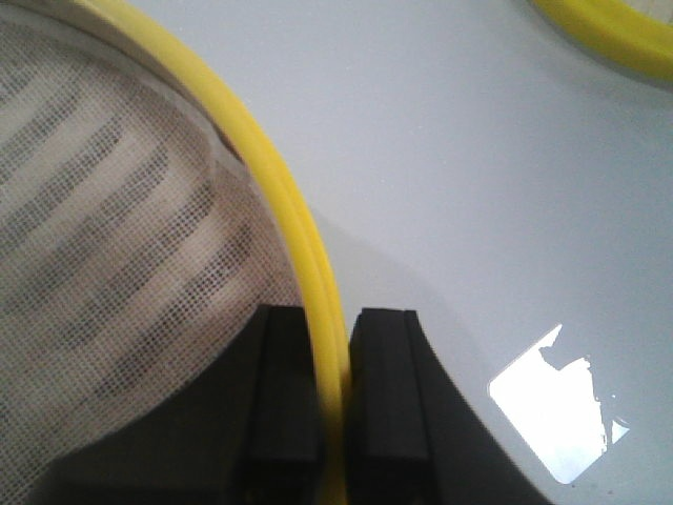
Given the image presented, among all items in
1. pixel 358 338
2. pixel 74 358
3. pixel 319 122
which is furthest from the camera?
pixel 319 122

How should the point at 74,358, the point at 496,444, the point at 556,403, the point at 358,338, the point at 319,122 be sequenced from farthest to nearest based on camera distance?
the point at 319,122
the point at 556,403
the point at 74,358
the point at 358,338
the point at 496,444

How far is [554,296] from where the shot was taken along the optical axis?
0.751 feet

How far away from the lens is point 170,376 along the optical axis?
153mm

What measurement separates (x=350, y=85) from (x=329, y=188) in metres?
0.053

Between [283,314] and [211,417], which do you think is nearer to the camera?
[211,417]

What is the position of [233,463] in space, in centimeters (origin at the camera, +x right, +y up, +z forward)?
(-1.3, -3.0, 6.6)

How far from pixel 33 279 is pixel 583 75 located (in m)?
0.249

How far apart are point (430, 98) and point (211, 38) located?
0.360 feet

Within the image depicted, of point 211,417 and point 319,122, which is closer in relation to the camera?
point 211,417

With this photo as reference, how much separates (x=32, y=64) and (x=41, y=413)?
10.8 centimetres

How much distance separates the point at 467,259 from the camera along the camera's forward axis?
0.231 meters

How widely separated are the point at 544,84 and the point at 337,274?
13.6cm

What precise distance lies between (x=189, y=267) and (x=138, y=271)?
16 mm

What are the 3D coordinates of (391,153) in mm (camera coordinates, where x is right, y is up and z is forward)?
(25, 36, 241)

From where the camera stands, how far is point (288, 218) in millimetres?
98

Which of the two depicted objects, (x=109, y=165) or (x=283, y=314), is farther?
(x=109, y=165)

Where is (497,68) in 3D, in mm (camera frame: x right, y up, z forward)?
(78, 78, 252)

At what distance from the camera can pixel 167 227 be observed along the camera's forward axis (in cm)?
16.0

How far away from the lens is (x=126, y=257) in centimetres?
15.9

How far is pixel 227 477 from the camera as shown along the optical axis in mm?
63

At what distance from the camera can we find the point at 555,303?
0.228 metres

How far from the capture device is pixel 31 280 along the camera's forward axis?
159 mm
